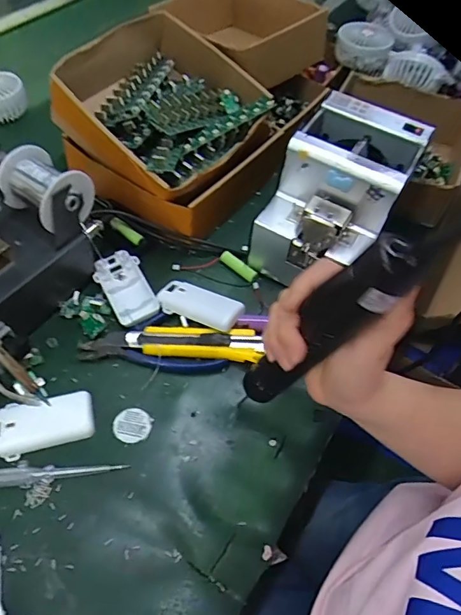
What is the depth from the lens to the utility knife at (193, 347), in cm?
47.2
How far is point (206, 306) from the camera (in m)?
0.485
